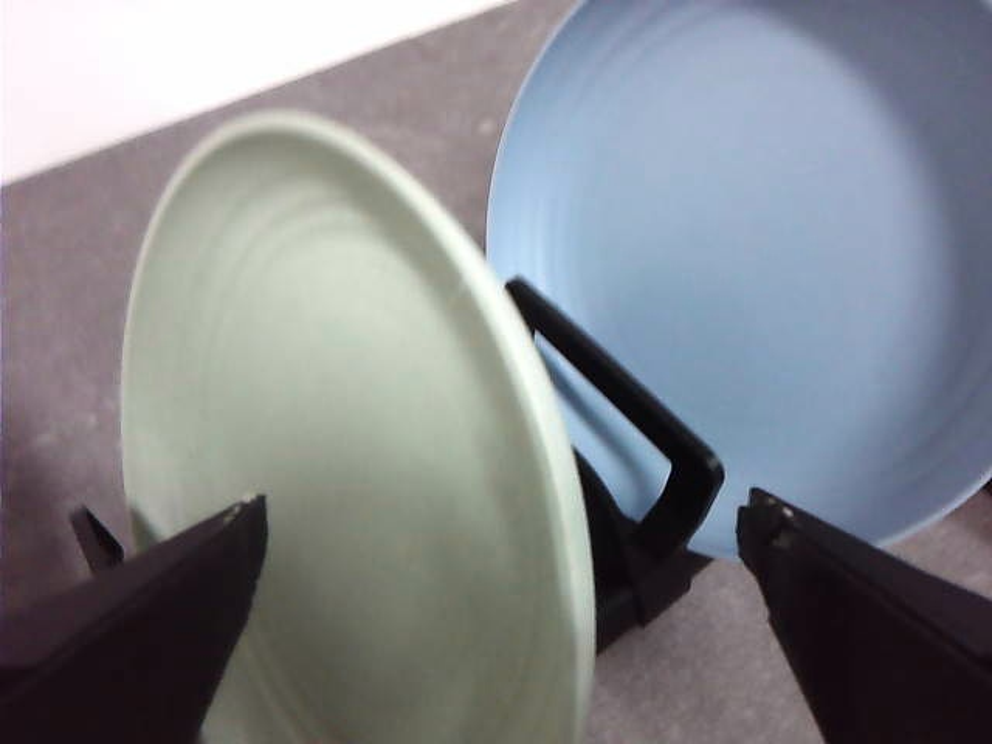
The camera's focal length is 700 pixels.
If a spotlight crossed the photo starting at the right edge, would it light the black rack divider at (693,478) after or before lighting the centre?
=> before
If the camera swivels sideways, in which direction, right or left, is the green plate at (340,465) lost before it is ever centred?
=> right
